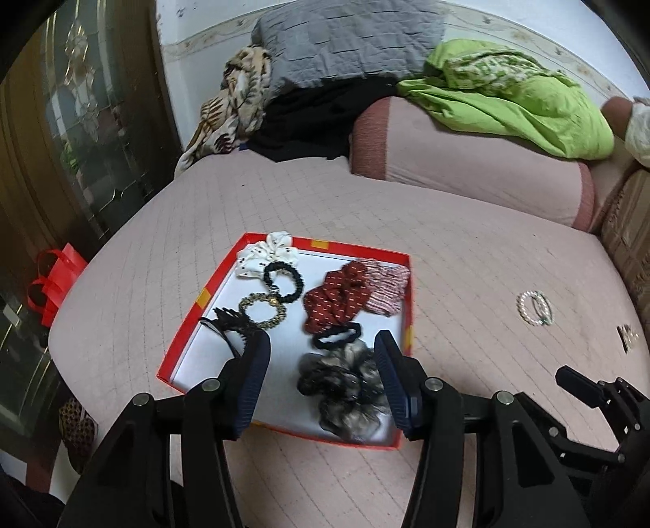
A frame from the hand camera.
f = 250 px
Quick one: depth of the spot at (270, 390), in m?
Roughly 0.240 m from the viewpoint.
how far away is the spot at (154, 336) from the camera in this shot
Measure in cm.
28.7 cm, roughly.
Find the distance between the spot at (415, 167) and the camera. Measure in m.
That's 0.566 m.
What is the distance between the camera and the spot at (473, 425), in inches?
Looks like 2.4 in.
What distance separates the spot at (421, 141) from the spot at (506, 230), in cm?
29.8 cm or so.
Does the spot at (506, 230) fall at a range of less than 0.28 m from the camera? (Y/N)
N
